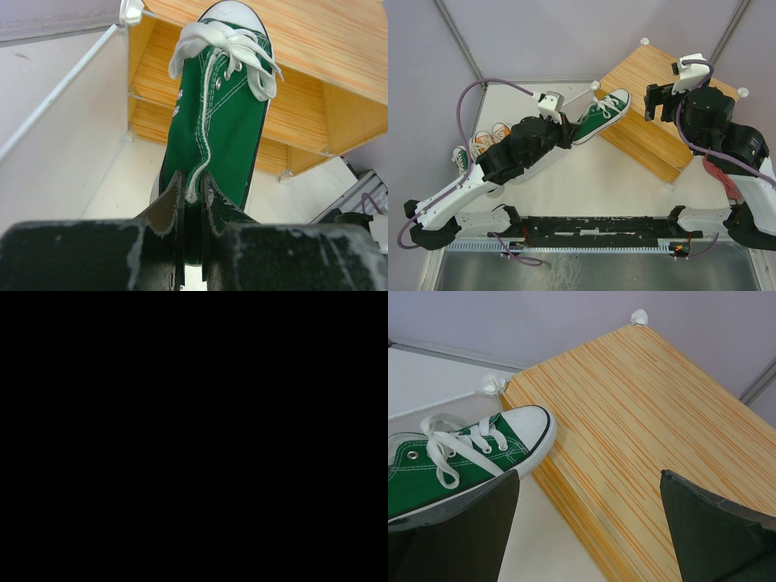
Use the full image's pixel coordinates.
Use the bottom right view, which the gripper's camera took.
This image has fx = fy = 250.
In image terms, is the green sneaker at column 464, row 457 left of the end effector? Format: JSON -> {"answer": true}
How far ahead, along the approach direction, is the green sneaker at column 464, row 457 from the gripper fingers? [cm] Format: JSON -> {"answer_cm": 6.6}
